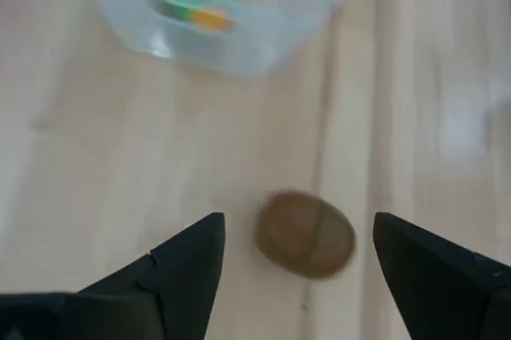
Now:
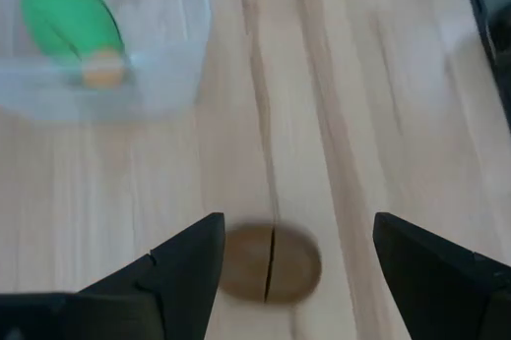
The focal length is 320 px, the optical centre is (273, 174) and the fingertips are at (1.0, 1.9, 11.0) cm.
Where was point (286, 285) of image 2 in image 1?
[322, 255]
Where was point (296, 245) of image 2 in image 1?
[337, 219]
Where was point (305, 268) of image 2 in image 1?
[344, 242]
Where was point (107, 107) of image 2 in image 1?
[192, 50]
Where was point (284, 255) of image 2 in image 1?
[326, 225]
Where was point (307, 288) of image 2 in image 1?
[335, 266]
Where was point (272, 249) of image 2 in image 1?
[319, 217]
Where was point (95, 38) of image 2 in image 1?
out of view
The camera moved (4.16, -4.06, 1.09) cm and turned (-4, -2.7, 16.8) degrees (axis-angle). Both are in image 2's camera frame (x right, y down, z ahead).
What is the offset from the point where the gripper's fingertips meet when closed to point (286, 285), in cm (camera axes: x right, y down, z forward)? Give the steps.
Match in image 1: (322, 255)
Lens distortion: small
Without the rotation = (322, 255) rotated by (4, 2.7, -16.8) degrees = (355, 213)
Parallax in y = 213 - 285 = -72 px
Pixels from centre = 213 - 174 = 39 px
Depth = (focal length * move down - pixels from centre * move ahead) / parallax = (320 * (-4.06) - 39 * 1.09) / (-72) = (-1299.2 - 42.51) / (-72) = -1341.71 / (-72) = 18.6 cm
Right of the camera = (x - centre x) * depth / focal length = (286 - 273) * 18.6 / 320 = 0.8 cm
Down from the camera = (y - centre y) * depth / focal length = (285 - 174) * 18.6 / 320 = 6.5 cm
Offset = (right, down, depth) - fingertips = (0.8, 6.5, 18.6) - (1.0, 1.9, 11.0) = (-0.2, 4.6, 7.6) cm
Between the fingers? no
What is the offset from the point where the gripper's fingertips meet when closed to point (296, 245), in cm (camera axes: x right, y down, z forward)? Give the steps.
Match in image 1: (337, 219)
Lens distortion: small
Without the rotation = (337, 219) rotated by (4, 2.7, -16.8) degrees = (359, 174)
Parallax in y = 174 - 245 = -71 px
Pixels from centre = 174 - 174 = 0 px
Depth = (focal length * move down - pixels from centre * move ahead) / parallax = (320 * (-4.06) - 0 * 1.09) / (-71) = (-1299.2 - 0) / (-71) = -1299.2 / (-71) = 18.3 cm
Right of the camera = (x - centre x) * depth / focal length = (296 - 273) * 18.3 / 320 = 1.3 cm
Down from the camera = (y - centre y) * depth / focal length = (245 - 174) * 18.3 / 320 = 4.1 cm
Offset = (right, down, depth) - fingertips = (1.3, 4.1, 18.3) - (1.0, 1.9, 11.0) = (0.3, 2.2, 7.3) cm
Between the fingers? no
